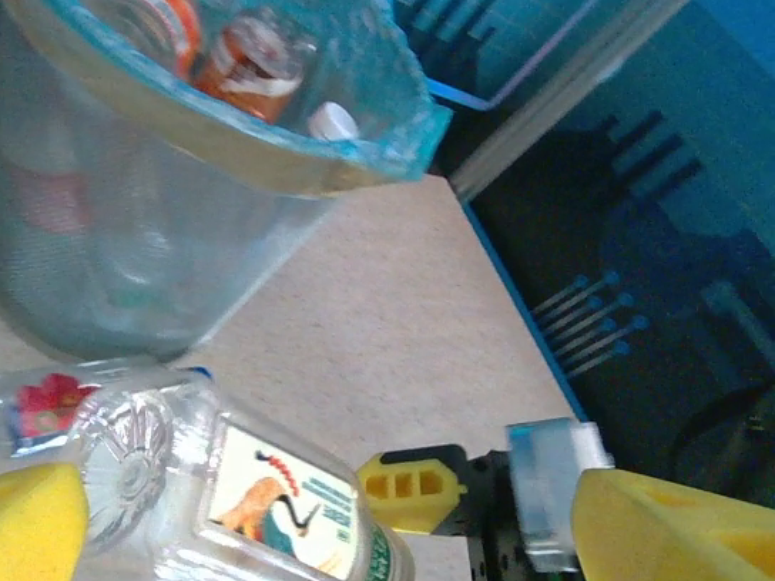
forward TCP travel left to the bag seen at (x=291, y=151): 7.1 inches.
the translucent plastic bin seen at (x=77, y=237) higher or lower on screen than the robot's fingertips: Higher.
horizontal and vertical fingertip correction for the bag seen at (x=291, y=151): 0.7 inches left; 0.7 inches up.
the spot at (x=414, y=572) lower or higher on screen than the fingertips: Lower.
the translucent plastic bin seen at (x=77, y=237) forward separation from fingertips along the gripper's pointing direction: 8.9 inches.
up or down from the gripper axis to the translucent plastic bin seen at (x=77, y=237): Down.
